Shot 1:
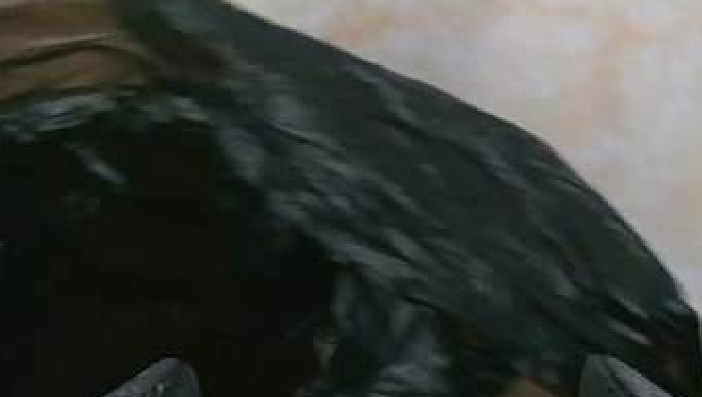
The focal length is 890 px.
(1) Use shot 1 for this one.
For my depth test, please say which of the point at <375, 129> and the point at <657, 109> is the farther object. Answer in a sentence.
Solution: The point at <657, 109> is the farther one.
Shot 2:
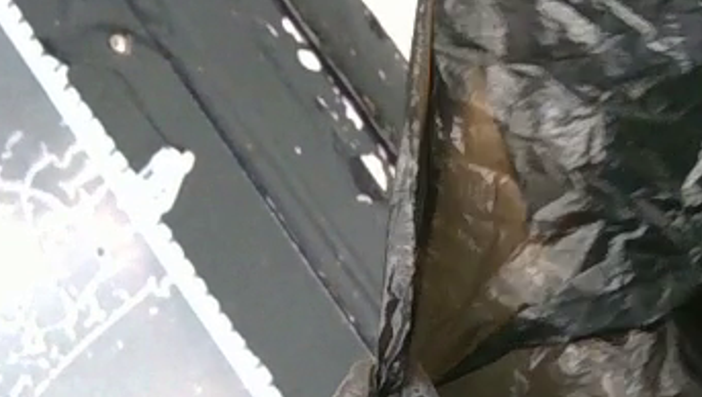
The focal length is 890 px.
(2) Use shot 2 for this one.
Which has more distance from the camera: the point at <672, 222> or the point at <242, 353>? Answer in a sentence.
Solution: The point at <242, 353> is further.
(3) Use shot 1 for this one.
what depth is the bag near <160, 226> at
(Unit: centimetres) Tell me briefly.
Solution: Approximately 27.5 centimetres.
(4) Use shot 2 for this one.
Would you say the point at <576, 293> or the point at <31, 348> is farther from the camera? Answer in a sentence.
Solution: It would be the point at <31, 348>.
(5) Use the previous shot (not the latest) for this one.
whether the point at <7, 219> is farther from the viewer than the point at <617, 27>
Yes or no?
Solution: no
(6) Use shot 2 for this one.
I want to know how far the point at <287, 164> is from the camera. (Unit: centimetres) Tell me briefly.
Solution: 42.9 centimetres or so.
